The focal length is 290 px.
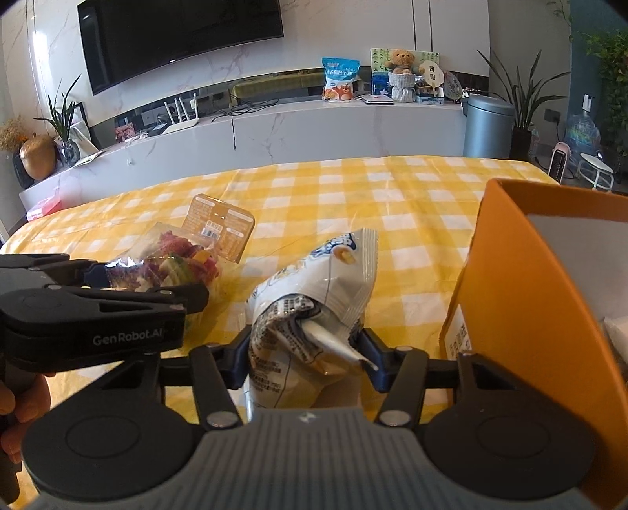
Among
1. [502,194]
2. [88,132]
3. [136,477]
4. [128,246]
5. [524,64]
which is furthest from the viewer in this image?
[88,132]

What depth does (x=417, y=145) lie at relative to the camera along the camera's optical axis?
4.382ft

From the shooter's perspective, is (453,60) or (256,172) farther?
(453,60)

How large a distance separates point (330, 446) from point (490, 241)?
0.100m

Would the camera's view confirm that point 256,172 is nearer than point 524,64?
Yes

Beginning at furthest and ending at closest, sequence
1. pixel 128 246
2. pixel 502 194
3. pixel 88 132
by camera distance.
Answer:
1. pixel 88 132
2. pixel 128 246
3. pixel 502 194

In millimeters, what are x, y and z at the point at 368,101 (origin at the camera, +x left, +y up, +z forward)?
(-295, 809, 1282)

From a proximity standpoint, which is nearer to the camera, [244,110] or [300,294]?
[300,294]

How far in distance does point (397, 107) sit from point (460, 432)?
1.463 m

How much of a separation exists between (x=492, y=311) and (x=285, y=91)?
64.72 inches

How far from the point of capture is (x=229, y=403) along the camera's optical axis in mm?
63

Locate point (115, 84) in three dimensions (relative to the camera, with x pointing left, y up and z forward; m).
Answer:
(1.134, 1.058, 1.207)

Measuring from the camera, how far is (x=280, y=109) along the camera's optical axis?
130.6cm

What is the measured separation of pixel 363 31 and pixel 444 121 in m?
0.641

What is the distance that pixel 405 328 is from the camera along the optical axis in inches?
7.40

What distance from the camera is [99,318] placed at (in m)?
0.086

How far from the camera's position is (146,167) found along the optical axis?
1.411 meters

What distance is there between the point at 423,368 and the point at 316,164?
382 millimetres

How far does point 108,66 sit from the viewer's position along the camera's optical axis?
3.664ft

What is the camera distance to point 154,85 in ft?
4.360

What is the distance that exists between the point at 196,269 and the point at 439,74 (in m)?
1.641

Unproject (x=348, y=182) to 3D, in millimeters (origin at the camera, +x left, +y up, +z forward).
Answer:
(-49, 103, 358)

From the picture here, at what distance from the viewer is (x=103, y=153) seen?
1392 mm
